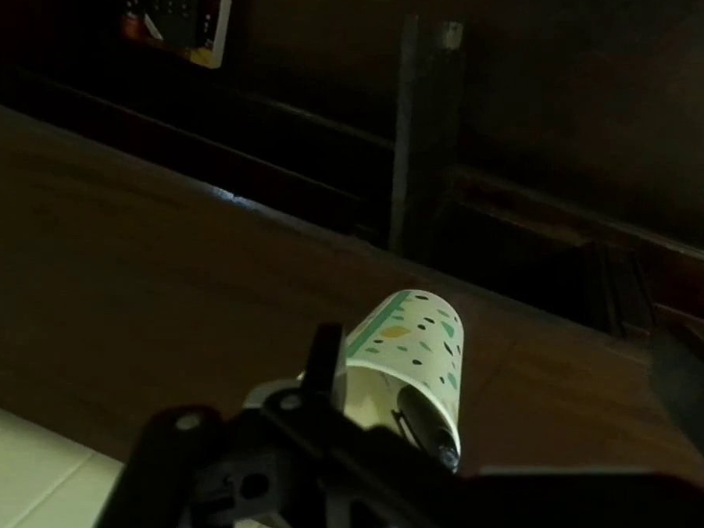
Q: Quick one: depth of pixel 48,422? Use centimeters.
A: 52.8
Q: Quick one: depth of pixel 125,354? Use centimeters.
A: 46.4
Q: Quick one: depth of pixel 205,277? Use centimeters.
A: 40.9
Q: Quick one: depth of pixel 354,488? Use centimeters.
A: 8.9
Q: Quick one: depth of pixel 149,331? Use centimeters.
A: 44.5
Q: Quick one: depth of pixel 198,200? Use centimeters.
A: 38.7
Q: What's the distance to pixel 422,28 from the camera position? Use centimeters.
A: 34.2
